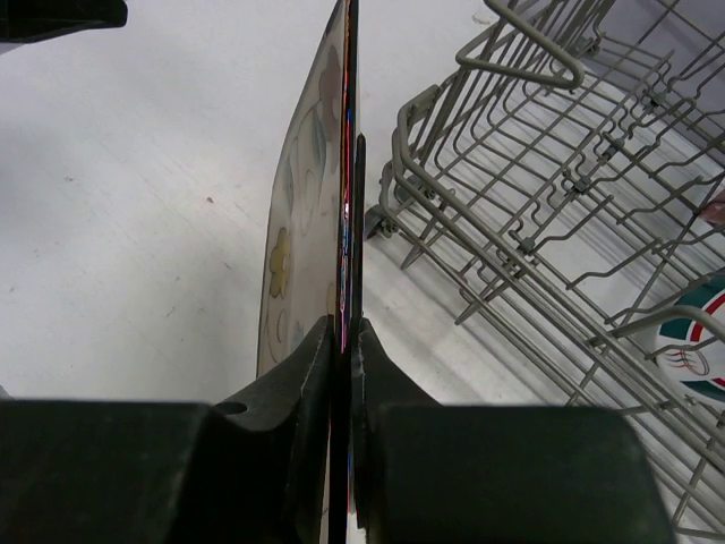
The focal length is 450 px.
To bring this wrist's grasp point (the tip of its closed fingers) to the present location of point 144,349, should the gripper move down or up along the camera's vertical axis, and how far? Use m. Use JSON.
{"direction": "down", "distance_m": 0.038}

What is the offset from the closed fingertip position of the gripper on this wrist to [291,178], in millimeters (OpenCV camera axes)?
(-26, -62, 51)

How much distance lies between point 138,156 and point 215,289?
0.151 m

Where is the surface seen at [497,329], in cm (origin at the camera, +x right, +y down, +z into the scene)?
(11.6, 4.4, 38.1)

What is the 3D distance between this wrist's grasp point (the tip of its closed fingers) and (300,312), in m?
0.034

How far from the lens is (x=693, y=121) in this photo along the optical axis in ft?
1.746

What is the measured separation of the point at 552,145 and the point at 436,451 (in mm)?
519

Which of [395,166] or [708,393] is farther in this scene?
[708,393]

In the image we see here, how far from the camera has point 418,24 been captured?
1.796ft

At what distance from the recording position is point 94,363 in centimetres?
32.8

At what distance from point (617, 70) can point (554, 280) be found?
307 millimetres

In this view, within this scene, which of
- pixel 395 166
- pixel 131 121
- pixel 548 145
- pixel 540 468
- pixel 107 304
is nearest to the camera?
pixel 540 468

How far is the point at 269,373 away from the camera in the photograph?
0.311 feet

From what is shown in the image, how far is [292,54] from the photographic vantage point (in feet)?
1.607

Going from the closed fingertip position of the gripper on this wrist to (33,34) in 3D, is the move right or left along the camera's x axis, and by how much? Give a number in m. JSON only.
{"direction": "left", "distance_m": 0.148}

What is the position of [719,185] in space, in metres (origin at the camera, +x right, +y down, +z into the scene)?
(0.406, -0.106, 0.498)

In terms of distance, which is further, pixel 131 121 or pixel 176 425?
pixel 131 121

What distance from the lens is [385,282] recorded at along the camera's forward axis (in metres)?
0.399

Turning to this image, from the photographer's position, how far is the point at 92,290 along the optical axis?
1.144 ft

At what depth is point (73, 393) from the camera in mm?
317

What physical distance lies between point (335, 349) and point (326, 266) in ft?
0.118

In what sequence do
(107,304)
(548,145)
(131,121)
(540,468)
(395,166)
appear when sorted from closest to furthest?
(540,468), (395,166), (107,304), (131,121), (548,145)

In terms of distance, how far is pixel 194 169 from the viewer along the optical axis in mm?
409

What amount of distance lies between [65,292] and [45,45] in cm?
26.9

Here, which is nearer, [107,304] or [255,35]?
[107,304]

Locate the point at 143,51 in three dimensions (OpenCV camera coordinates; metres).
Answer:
(-0.227, -0.235, 0.454)

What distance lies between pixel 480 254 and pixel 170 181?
0.289 metres
